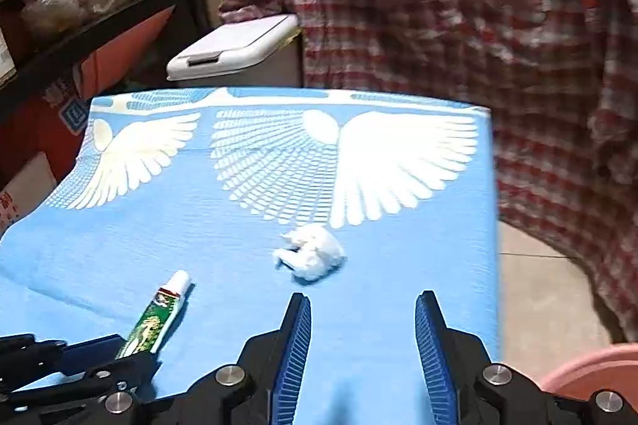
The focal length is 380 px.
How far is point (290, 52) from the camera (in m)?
0.669
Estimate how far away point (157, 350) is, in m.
0.202
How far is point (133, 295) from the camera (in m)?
0.242
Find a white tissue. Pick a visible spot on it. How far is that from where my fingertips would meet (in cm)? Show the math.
Where the fingertips would meet: pixel (364, 318), depth ≈ 12.9 cm
White tissue: pixel (311, 251), depth ≈ 23.4 cm
Forward = object depth - fingertip depth = 23.4 - 12.9 = 10.5 cm
Right of the fingertips ≈ -3.2 cm
Down from the fingertips ≈ -1.2 cm
Total distance = sqrt(forward^2 + right^2 + down^2) = sqrt(10.5^2 + (-3.2)^2 + (-1.2)^2) = 11.0 cm
